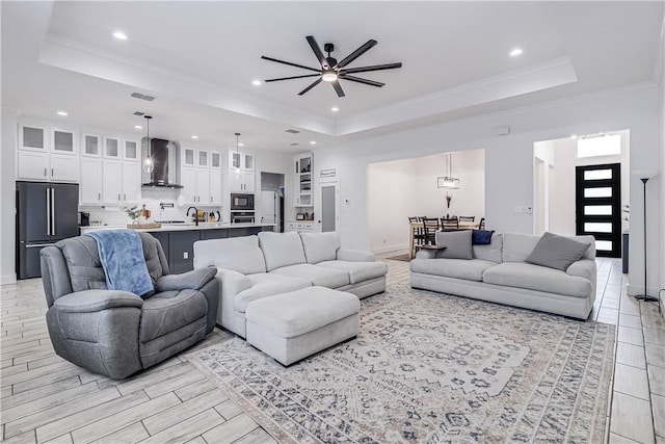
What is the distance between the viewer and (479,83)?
507 centimetres

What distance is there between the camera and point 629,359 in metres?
2.64

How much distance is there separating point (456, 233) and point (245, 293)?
136 inches

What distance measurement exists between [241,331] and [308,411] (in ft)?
4.15

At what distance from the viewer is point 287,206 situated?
379 inches

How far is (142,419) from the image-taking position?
1904mm

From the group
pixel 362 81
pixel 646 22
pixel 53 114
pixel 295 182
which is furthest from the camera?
pixel 295 182

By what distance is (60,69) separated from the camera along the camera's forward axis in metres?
3.78

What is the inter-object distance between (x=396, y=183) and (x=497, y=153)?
3924mm

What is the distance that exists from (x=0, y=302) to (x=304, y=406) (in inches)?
188

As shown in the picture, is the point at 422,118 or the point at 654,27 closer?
the point at 654,27

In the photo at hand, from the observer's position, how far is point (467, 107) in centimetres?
530

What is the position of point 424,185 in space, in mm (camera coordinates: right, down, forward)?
(2875, -1137, 10219)

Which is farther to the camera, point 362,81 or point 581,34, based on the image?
point 362,81

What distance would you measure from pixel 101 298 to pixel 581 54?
5.07 m

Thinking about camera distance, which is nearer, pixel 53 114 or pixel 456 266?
pixel 456 266

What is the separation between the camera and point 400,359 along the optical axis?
2.65m

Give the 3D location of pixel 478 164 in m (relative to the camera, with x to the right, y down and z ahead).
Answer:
(4.14, -1.62, 9.27)

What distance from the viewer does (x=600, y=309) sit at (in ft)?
12.9

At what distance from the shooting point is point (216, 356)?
273 centimetres

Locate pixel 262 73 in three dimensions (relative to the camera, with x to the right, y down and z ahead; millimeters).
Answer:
(-1001, -2120, 4664)

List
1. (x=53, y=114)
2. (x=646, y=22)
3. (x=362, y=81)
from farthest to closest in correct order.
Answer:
(x=53, y=114)
(x=362, y=81)
(x=646, y=22)

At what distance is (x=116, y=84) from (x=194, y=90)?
39.2 inches
